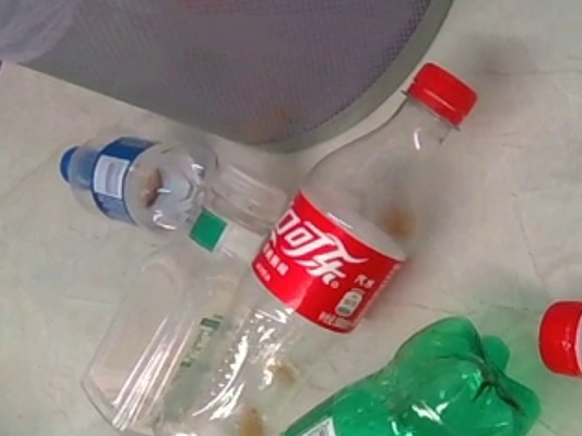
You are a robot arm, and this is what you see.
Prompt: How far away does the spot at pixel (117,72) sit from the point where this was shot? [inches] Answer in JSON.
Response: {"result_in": 12.6}

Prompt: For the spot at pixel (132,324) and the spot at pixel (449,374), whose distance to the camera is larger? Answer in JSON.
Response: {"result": "spot at pixel (132,324)"}

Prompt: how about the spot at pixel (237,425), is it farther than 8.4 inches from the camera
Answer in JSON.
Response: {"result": true}

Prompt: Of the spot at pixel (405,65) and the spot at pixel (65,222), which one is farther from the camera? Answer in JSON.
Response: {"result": "spot at pixel (65,222)"}

